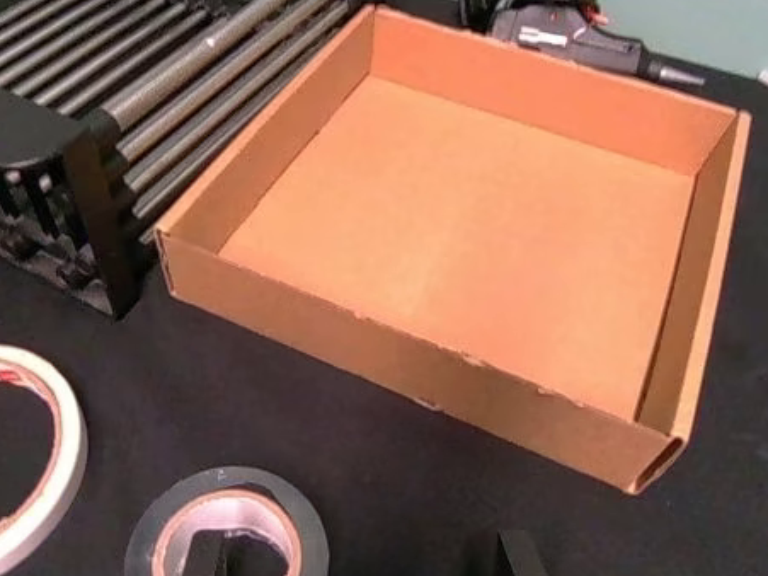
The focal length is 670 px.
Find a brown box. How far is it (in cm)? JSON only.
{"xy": [482, 224], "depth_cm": 32.0}
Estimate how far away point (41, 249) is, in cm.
29.1
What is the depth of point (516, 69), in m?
0.350
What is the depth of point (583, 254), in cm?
30.9
